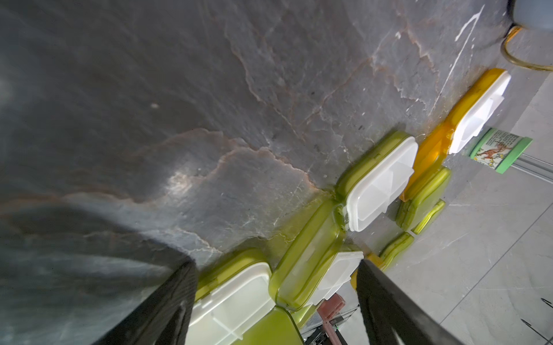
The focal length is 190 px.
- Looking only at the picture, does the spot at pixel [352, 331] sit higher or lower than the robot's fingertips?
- In the picture, the spot at pixel [352, 331] appears lower than the robot's fingertips.
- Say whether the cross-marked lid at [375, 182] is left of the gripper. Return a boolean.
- False
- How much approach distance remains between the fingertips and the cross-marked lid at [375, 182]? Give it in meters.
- About 0.045m along the axis.
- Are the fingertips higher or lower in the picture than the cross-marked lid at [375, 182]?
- In the picture, the fingertips appear lower than the cross-marked lid at [375, 182].
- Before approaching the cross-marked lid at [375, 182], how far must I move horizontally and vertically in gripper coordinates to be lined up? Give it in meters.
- It's 0.065m right and 0.022m up in the gripper's frame.
